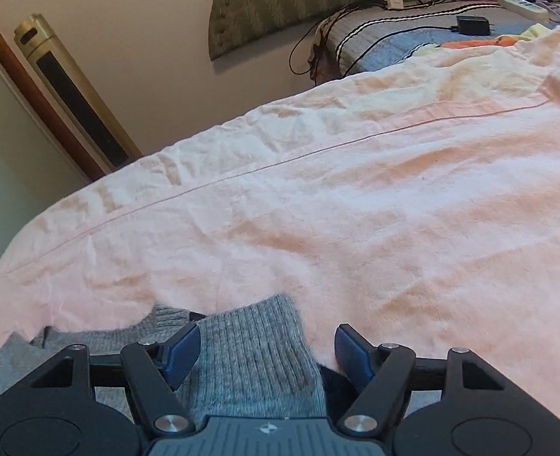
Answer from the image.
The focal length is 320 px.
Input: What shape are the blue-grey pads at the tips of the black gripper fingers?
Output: Rounded, like short cylinders
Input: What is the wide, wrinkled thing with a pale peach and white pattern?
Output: It is a large piece of fabric, like a bed sheet.
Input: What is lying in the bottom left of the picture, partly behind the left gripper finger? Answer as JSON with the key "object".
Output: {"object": "grey knitted garment"}
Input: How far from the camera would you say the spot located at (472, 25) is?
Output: around 0.447m
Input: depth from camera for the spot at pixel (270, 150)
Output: around 0.306m
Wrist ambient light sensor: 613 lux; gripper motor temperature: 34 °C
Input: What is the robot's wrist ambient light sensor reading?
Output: The wrist ambient light sensor reads 613 lux.
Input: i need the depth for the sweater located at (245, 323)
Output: around 0.144m
